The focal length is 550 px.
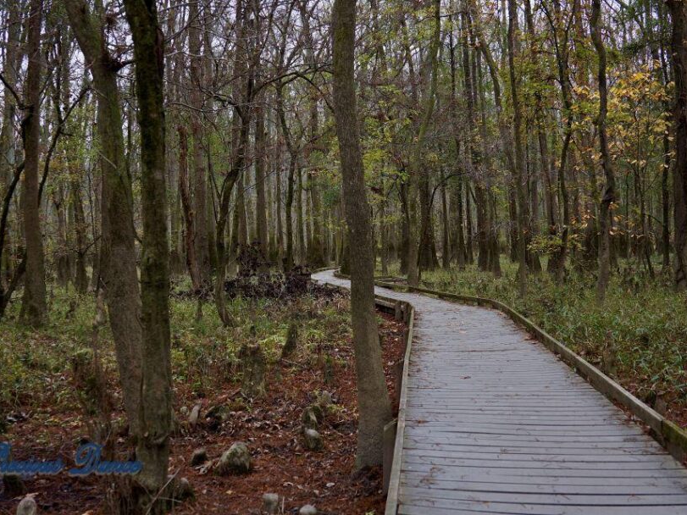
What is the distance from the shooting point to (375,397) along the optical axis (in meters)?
5.88

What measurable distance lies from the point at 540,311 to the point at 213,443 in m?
8.69

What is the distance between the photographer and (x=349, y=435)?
7088mm

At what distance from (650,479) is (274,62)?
33.4 ft

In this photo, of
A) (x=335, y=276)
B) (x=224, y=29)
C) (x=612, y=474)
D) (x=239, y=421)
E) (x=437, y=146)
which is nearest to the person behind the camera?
(x=612, y=474)

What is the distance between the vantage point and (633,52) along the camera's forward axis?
1631 cm

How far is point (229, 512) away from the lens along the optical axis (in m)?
4.84

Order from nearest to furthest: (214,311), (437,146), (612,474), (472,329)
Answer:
(612,474)
(472,329)
(214,311)
(437,146)

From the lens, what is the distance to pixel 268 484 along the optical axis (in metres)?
5.56

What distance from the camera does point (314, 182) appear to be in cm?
2999

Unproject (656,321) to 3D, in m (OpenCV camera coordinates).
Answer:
(5.36, 1.10, 9.81)

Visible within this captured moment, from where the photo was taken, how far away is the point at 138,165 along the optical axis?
25007 millimetres

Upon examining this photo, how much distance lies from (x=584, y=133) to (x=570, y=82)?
4187 millimetres

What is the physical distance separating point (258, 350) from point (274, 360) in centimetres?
145

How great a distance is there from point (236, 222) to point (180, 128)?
7.20 m

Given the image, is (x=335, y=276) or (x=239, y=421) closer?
(x=239, y=421)

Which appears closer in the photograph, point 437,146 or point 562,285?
point 562,285

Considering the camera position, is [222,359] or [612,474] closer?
[612,474]

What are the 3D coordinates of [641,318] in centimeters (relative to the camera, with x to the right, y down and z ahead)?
(529, 109, 1014)

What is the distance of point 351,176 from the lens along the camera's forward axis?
5762 millimetres

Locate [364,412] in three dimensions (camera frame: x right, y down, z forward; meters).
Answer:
(0.22, 1.64, 5.87)

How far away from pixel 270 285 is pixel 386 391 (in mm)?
12035

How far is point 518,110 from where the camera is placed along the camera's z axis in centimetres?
1573
